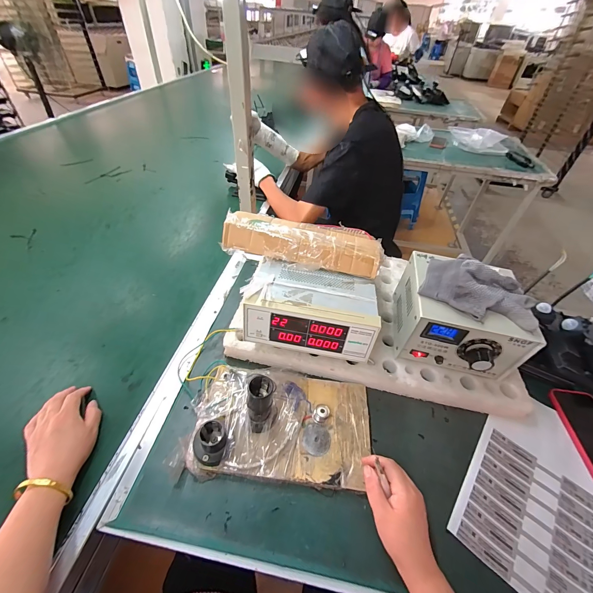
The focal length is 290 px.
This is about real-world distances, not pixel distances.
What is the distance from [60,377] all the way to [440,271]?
687 millimetres

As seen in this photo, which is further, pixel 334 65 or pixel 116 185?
pixel 116 185

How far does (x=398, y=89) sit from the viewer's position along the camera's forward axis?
2303 millimetres

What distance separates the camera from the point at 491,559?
1.238 feet

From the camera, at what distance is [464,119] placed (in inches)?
83.92

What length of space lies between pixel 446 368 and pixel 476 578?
0.286m

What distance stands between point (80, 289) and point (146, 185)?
20.73 inches

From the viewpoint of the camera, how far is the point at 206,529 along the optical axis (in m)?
0.378

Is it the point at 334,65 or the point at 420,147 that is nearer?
the point at 334,65

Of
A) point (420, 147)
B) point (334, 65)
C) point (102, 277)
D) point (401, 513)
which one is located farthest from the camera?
point (420, 147)

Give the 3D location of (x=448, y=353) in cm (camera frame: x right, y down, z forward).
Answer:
(26.6, 9.9, 50.7)

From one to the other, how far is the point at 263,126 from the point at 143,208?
516mm

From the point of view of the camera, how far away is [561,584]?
0.363 m

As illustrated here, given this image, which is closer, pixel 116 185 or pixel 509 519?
pixel 509 519

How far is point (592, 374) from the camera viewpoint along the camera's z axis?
0.537 meters

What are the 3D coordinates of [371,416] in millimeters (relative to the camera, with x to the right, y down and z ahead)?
(130, 208, 505)

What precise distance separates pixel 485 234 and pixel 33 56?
11.108 feet

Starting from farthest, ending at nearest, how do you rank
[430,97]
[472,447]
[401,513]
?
[430,97], [472,447], [401,513]

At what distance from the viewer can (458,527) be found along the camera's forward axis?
397 millimetres

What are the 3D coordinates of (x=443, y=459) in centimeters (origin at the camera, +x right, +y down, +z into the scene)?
(23.3, 25.9, 45.9)

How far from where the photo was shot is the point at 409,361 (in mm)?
536

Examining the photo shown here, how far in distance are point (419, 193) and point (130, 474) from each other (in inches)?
90.28

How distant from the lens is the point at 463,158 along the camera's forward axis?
4.913ft
